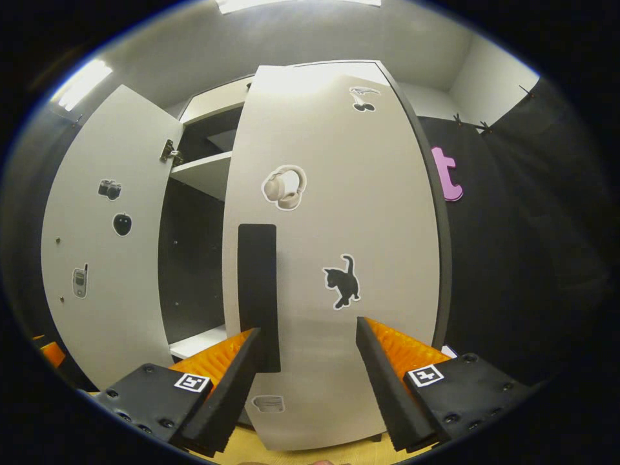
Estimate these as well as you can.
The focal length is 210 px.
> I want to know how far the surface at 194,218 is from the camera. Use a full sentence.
The camera sees the surface at 194,218 at a depth of 48.3 cm.
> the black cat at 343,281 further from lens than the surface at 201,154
no
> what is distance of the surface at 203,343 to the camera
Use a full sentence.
Relative to the camera, the surface at 203,343 sits at a depth of 39.2 cm.
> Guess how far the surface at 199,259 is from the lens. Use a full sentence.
The range from the camera to the surface at 199,259 is 50.4 cm.
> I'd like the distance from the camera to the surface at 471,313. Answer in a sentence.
The distance from the camera to the surface at 471,313 comes out to 55.3 cm.
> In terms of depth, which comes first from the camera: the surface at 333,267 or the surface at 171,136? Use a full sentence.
Of the surface at 333,267 and the surface at 171,136, nearest the camera position is the surface at 333,267.
